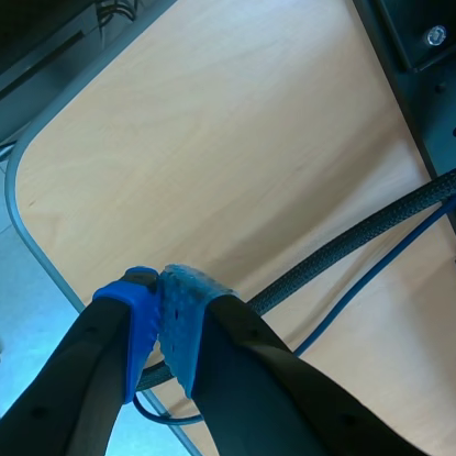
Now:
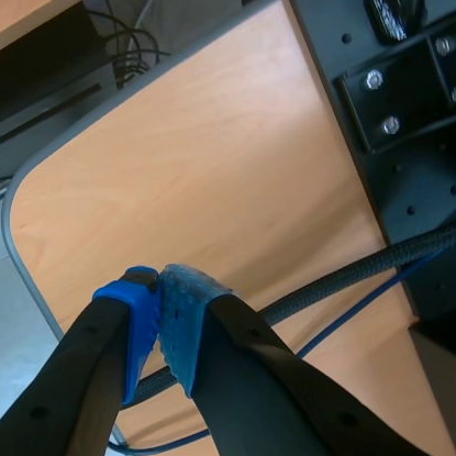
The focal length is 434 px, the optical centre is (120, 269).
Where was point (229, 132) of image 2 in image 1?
[247, 68]
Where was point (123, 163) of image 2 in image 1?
[132, 119]
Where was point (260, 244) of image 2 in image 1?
[292, 190]
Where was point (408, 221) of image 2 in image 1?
[454, 144]
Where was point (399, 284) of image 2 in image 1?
[445, 215]
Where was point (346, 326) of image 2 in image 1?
[389, 267]
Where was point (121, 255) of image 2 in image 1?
[141, 222]
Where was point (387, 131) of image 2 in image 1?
[431, 43]
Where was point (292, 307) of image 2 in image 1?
[335, 255]
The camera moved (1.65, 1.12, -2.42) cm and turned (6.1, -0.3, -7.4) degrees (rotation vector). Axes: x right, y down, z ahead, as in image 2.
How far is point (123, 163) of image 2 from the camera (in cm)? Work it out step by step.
Match in image 1: (132, 119)
Lens distortion: small
Without the rotation = (132, 119) rotated by (-6.1, 0.3, 7.4) degrees = (150, 172)
Parallax in x = 150 - 123 = 27 px
Pixels from centre = 150 - 120 = 30 px
Depth = (focal length * move right - pixels from centre * move ahead) / parallax = (434 * 1.65 - 30 * (-2.42)) / 27 = (716.1 - (-72.6)) / 27 = 788.7 / 27 = 29.2 cm
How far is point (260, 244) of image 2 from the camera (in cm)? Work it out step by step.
Match in image 1: (292, 190)
Lens distortion: small
Without the rotation = (292, 190) rotated by (-6.1, 0.3, 7.4) degrees = (298, 259)
Parallax in x = 298 - 260 = 38 px
Pixels from centre = 298 - 120 = 178 px
Depth = (focal length * move right - pixels from centre * move ahead) / parallax = (434 * 1.65 - 178 * (-2.42)) / 38 = (716.1 - (-430.76)) / 38 = 1146.86 / 38 = 30.2 cm
